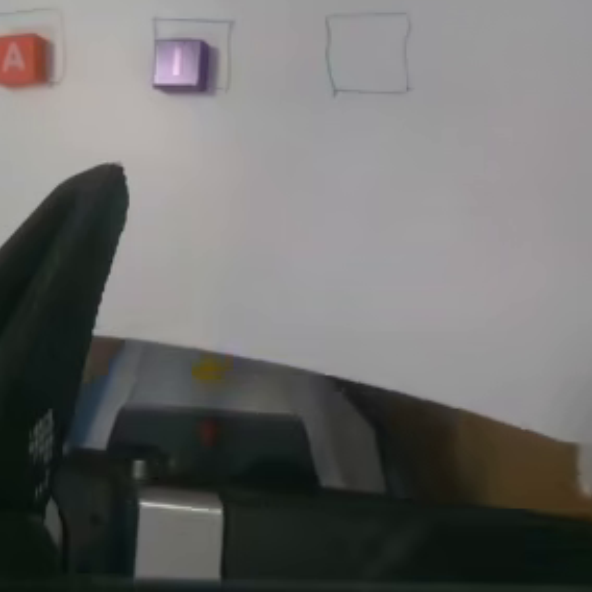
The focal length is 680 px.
How broad is the square at <363, 36> (inches)?
1.9 inches.
Report the depth value at the square at <363, 36>. [inches]
15.9 inches.
